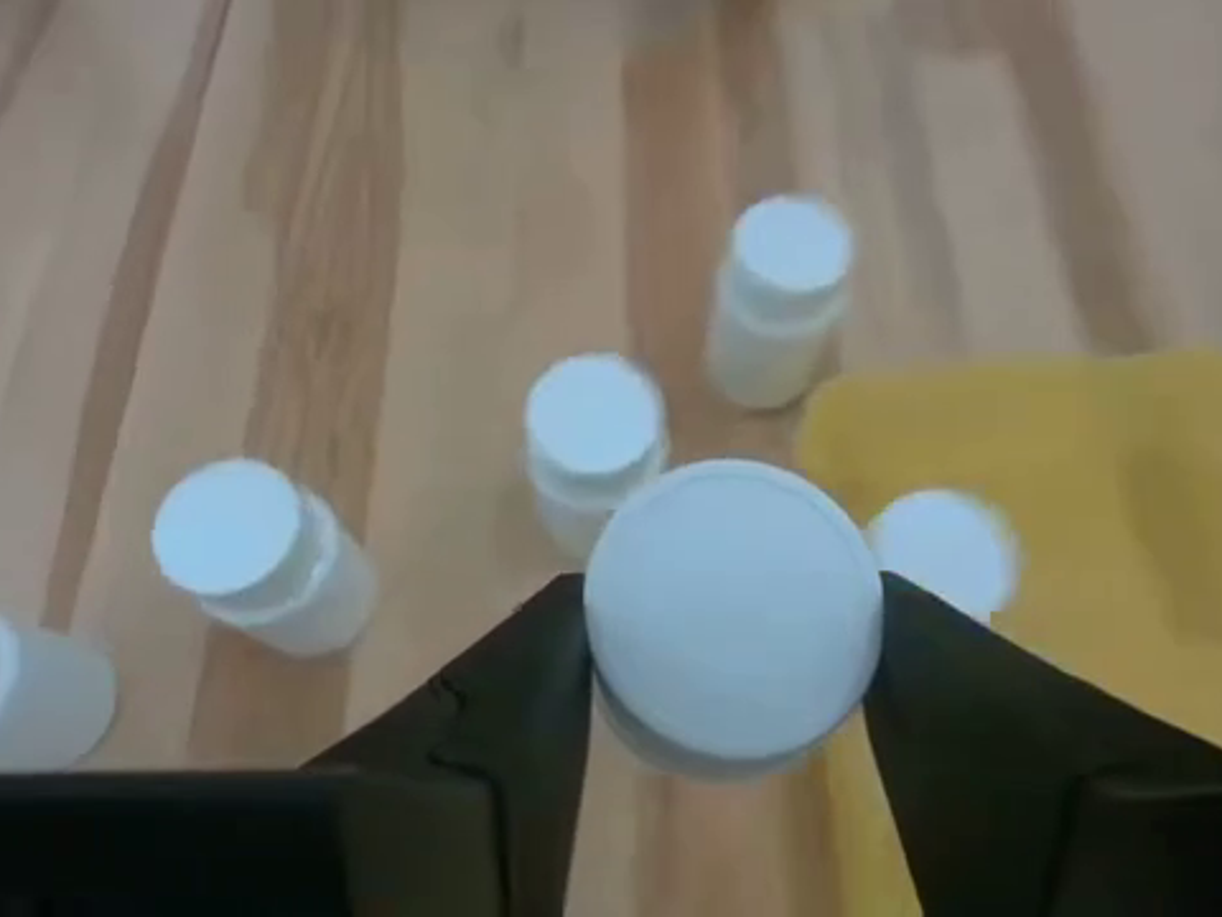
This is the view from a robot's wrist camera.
Question: If the cap seen at column 731, row 594 and the bottle seen at column 255, row 548 were towed in a line straight toward the camera, would the bottle seen at column 255, row 548 be in front?
Answer: No.

Question: Towing the bottle seen at column 255, row 548 and the cap seen at column 731, row 594 away from the lens together, is the cap seen at column 731, row 594 the trailing one?
Answer: Yes.

Question: Trading the positions of the cap seen at column 731, row 594 and the bottle seen at column 255, row 548, which of them, the cap seen at column 731, row 594 or the bottle seen at column 255, row 548, moves to the right?
Answer: The bottle.

Question: Which direction should a lid resting on the bottle seen at column 255, row 548 be shifted in the image to cover the cap seen at column 731, row 594 instead, left or right?
Answer: Right.

